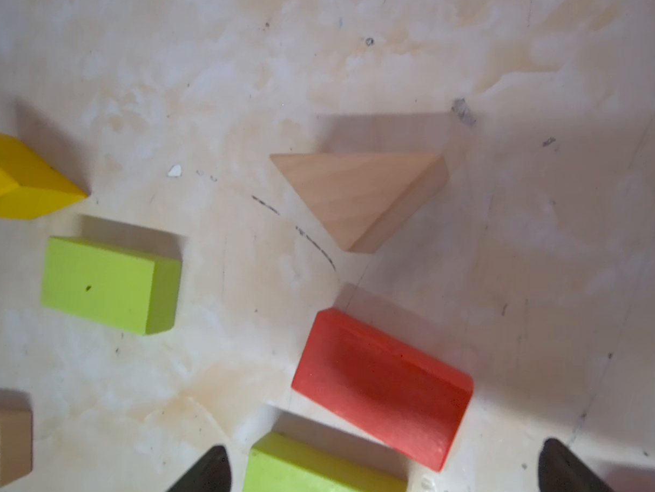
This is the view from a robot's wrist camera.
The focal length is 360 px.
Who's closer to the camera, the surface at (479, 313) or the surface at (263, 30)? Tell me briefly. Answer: It looks like the surface at (479, 313) is nearer.
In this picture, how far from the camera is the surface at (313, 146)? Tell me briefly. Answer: About 15.2 centimeters from the camera.
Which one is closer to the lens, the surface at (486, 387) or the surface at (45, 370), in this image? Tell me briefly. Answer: It looks like the surface at (486, 387) is nearer.
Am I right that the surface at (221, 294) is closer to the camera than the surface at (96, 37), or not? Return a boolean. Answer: True
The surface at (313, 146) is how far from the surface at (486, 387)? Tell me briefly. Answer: Just about 11.0 centimeters.
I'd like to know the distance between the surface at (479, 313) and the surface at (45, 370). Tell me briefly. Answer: That's roughly 21.3 centimeters.
